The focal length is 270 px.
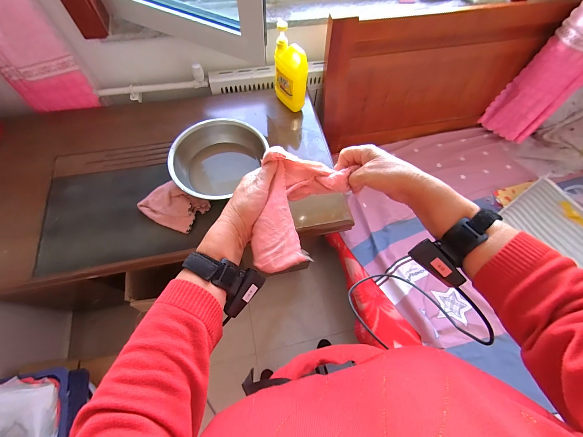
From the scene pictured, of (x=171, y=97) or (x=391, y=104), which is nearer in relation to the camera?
(x=171, y=97)

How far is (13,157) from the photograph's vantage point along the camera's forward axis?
28.74 inches

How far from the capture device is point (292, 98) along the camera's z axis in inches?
33.76

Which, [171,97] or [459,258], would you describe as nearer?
[459,258]

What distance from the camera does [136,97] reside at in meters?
0.90

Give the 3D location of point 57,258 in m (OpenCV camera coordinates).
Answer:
(-0.589, 0.102, 0.668)

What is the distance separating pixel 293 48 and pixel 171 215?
0.57m

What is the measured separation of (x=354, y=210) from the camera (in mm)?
1118

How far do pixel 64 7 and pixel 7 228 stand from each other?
0.60 m

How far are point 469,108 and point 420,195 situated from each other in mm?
1127

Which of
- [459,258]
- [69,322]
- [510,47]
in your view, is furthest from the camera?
[69,322]

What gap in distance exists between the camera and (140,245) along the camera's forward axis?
0.71 m

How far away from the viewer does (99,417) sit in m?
0.22

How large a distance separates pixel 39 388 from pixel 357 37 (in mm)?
1321

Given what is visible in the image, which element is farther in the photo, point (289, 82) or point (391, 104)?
point (391, 104)

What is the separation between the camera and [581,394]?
22.7cm

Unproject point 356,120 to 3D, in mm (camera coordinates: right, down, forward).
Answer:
(269, -407, 1103)

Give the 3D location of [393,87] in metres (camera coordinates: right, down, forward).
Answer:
(0.399, -0.514, 1.038)

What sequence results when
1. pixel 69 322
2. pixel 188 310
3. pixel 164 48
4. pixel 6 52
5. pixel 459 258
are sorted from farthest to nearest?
pixel 69 322 → pixel 164 48 → pixel 6 52 → pixel 459 258 → pixel 188 310

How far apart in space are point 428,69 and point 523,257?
0.99m

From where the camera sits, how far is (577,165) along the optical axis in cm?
114.6

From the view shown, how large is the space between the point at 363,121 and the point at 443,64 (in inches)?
13.52

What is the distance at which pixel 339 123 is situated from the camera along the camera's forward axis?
1.08 meters
